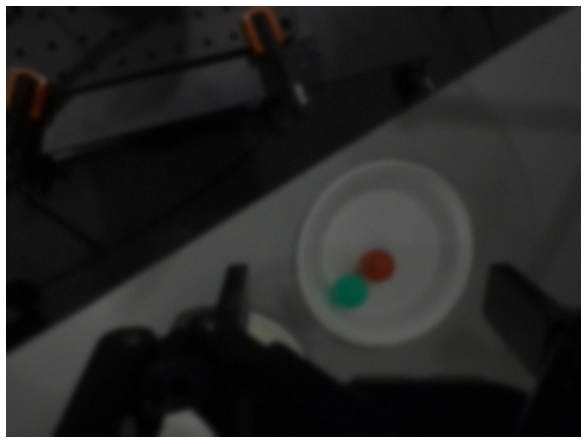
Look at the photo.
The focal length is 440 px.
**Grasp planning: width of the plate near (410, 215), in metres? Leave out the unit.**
0.217

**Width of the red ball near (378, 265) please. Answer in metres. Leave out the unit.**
0.042

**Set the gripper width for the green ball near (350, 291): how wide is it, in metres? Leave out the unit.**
0.043

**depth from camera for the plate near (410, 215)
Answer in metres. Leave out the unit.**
0.538

